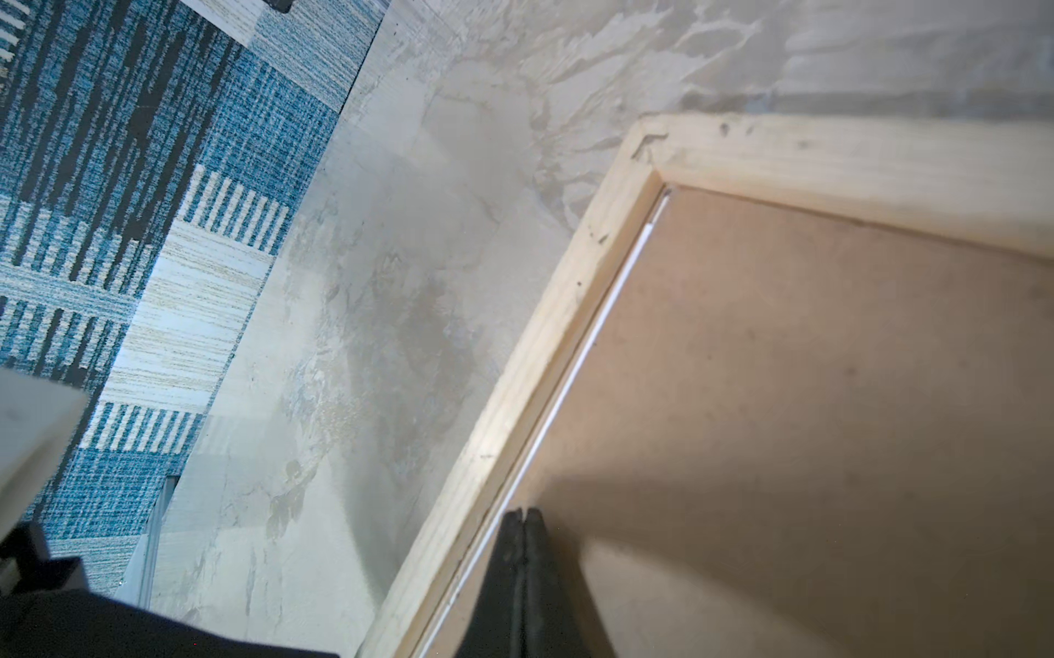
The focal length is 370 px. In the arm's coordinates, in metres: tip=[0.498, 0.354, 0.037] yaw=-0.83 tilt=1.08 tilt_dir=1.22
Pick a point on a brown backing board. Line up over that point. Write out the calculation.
Brown backing board: pixel (788, 481)
Where the gripper would land: (559, 532)
Offset right in the picture: about 0.060 m
Offset up in the picture: about 0.010 m
Picture right, in the arm's axes = (cos(yaw), sin(yaw)) = (cos(-0.83), sin(-0.83)) = (0.675, -0.738)
Picture up, in the arm's axes = (-sin(yaw), cos(yaw)) = (0.738, 0.675)
Move = offset right * picture right + offset up * picture up = 0.060 * (0.675, -0.738) + 0.010 * (0.738, 0.675) = (0.048, -0.038) m
Goal = tip + move = (0.498, 0.354) + (0.048, -0.038) = (0.546, 0.316) m
Length of the move = sqrt(0.048^2 + (-0.038)^2) = 0.061 m
Lined up to begin with (within 0.02 m)? 0.061 >= 0.02, so no
